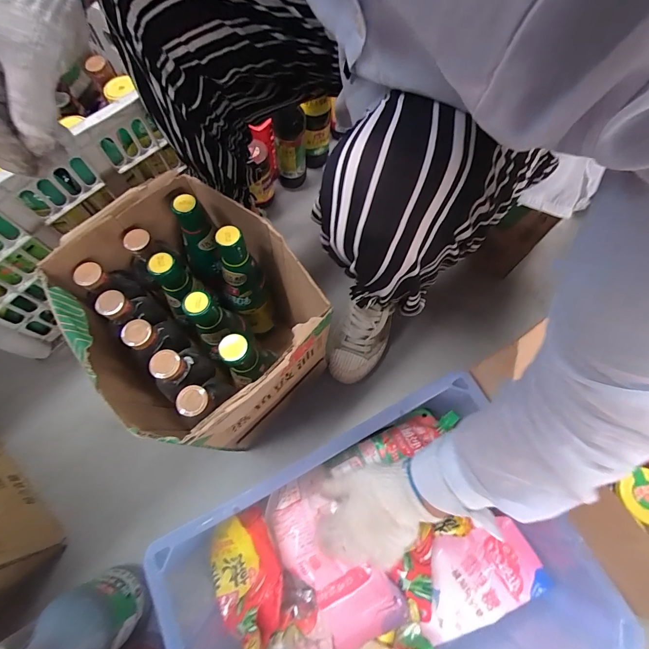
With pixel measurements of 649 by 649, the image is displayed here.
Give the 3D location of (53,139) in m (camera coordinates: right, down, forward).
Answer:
(-0.190, -0.130, 0.236)

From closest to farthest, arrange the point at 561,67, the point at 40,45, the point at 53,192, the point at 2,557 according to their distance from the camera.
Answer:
the point at 561,67 < the point at 40,45 < the point at 2,557 < the point at 53,192

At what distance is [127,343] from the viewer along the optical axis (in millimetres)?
387

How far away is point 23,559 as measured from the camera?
43.8 centimetres

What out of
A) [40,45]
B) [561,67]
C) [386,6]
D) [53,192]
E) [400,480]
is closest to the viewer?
[561,67]

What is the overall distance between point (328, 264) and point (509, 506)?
0.518 metres

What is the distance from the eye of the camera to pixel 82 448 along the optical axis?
0.578 m

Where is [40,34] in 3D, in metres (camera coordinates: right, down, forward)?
(-0.177, -0.181, 0.208)

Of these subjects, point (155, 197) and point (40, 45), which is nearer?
point (40, 45)

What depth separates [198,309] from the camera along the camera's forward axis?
1.224ft

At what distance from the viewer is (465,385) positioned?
442mm

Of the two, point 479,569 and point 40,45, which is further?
point 479,569

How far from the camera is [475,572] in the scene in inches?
18.06

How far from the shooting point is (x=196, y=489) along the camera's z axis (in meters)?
0.541

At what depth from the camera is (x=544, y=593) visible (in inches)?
17.75

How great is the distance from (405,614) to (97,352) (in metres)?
0.470

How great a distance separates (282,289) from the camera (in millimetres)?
526

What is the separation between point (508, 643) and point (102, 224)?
0.696m

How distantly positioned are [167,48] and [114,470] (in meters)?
0.595

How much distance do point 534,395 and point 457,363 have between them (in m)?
0.382

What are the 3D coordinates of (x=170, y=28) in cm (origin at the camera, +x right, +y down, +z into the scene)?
(-14.5, -28.0, 31.7)

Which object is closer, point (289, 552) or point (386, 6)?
point (386, 6)

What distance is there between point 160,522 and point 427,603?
38.3cm
